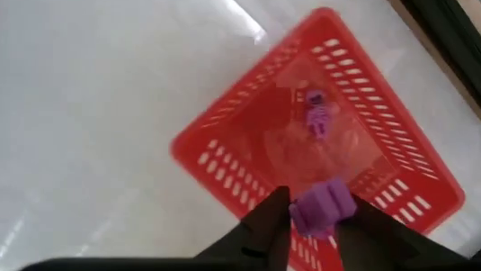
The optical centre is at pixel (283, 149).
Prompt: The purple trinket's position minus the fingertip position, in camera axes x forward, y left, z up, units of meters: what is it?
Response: (-0.025, 0.000, 0.002)

